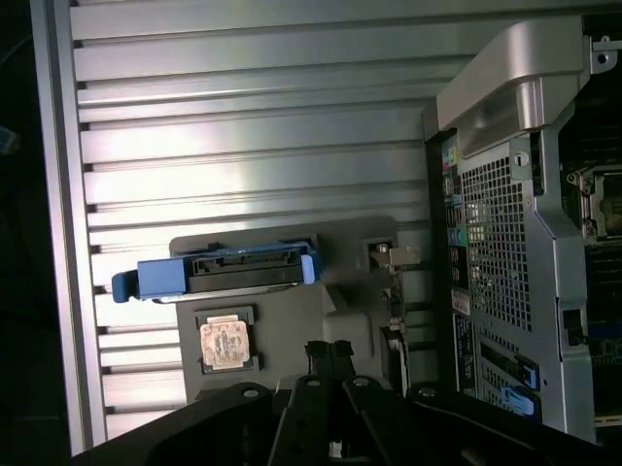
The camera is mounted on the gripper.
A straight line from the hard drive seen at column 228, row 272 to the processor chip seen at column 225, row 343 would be 158 mm long.
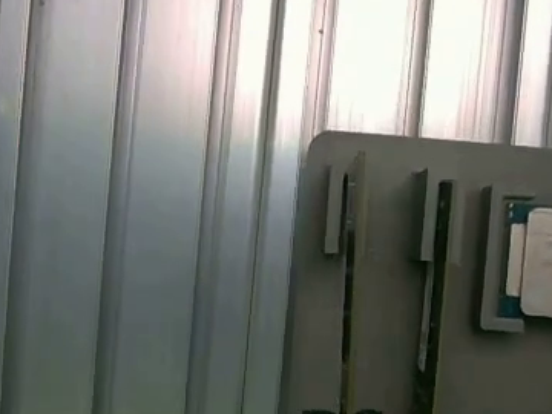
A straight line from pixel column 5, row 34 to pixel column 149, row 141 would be 76 mm long.
